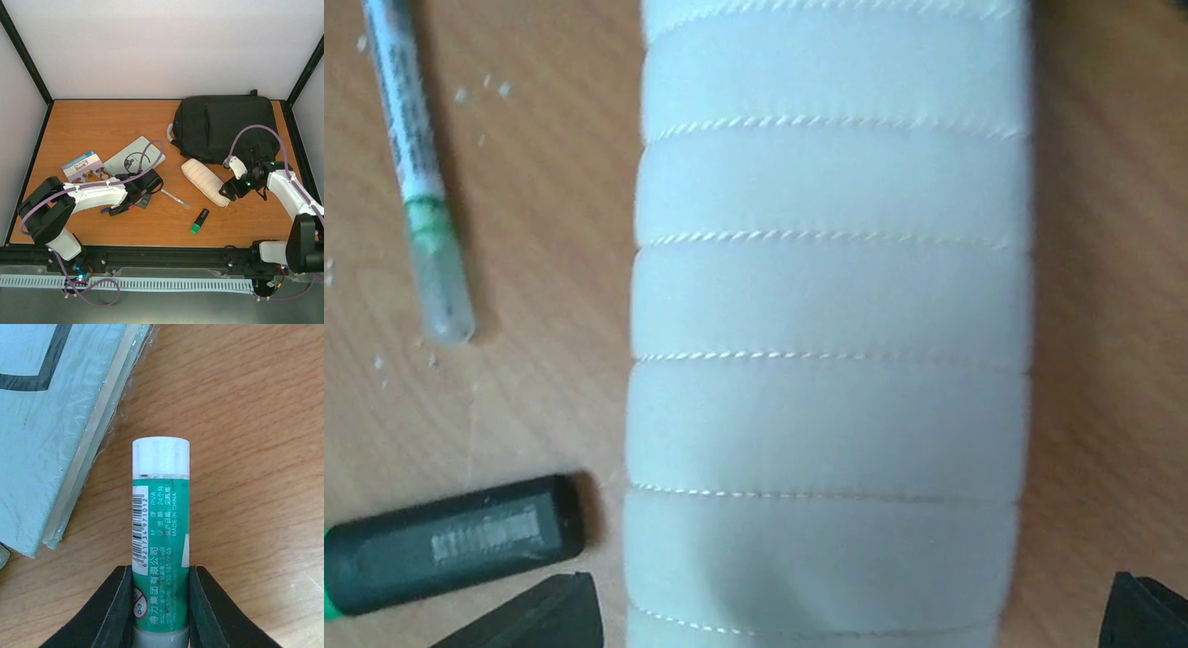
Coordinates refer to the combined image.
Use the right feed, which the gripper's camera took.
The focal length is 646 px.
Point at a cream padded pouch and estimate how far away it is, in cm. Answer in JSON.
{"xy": [832, 351], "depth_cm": 12.5}
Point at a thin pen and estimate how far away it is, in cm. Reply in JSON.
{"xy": [418, 171], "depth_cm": 18.9}
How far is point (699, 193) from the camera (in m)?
0.13
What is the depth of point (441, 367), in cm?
19.4
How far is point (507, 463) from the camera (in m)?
0.19
